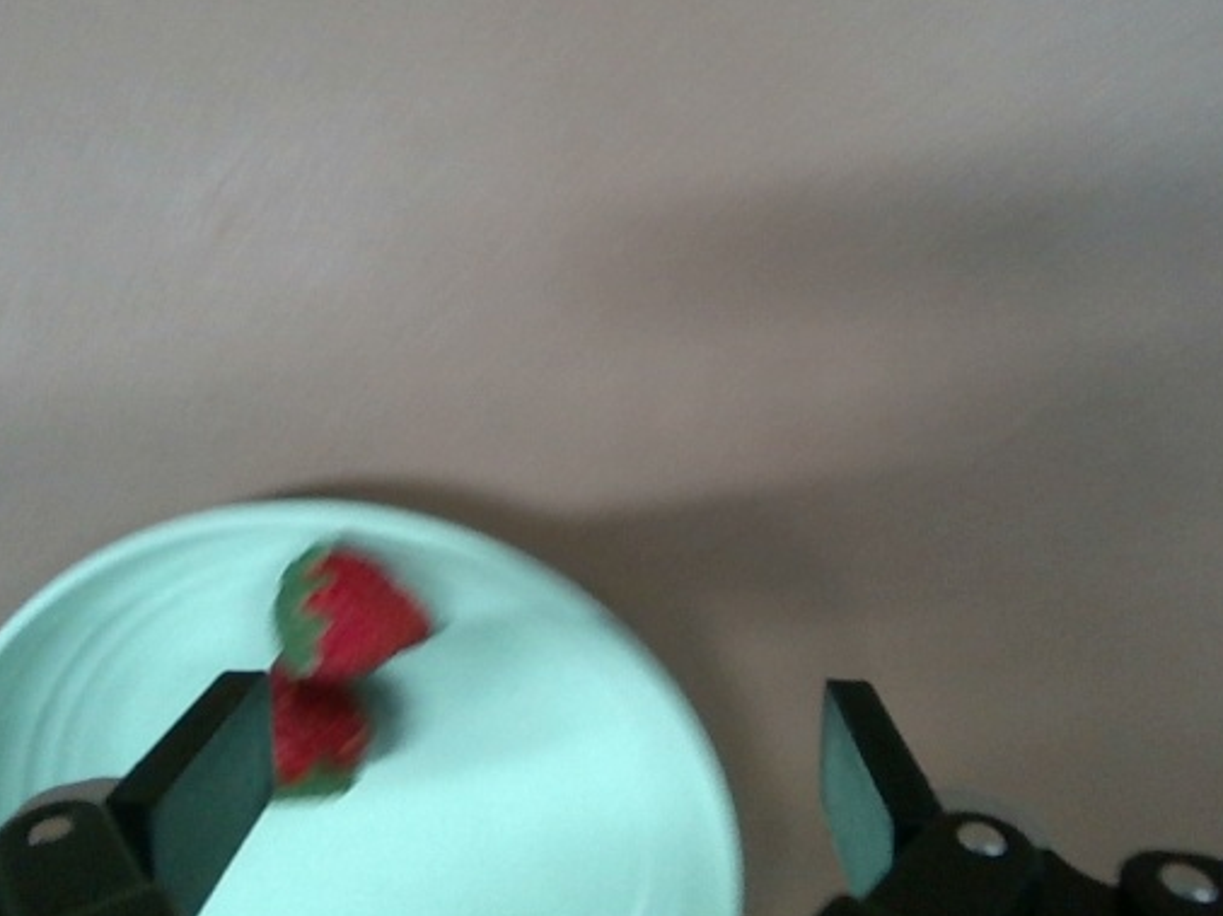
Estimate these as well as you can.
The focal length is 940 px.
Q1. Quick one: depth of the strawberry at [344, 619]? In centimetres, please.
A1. The depth is 21.1 cm.

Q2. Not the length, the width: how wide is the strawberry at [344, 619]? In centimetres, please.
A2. Maybe 2.8 cm.

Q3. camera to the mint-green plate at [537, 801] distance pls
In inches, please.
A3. Maybe 9.4 in.

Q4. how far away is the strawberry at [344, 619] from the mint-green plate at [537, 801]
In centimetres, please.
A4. ~7.4 cm

